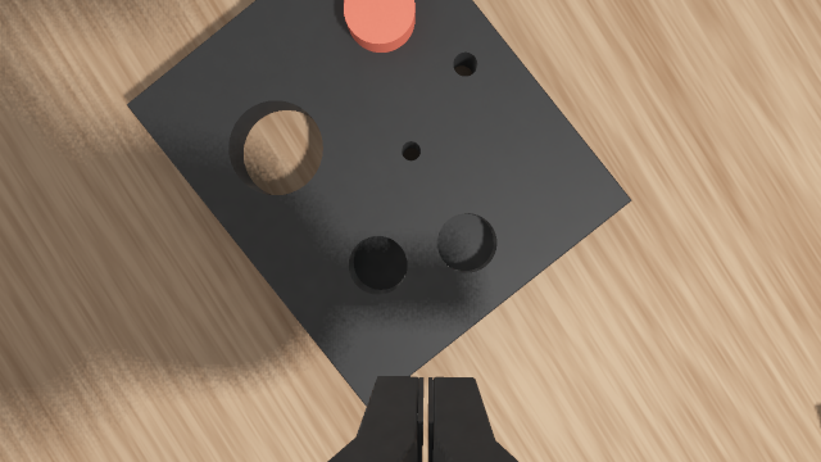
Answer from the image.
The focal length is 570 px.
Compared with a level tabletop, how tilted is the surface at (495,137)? roughly 0 deg
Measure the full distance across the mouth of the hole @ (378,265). roughly 2cm
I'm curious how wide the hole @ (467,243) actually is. roughly 2cm
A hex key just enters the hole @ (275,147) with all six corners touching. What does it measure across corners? roughly 3cm
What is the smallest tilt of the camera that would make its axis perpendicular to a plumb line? roughly 89 deg
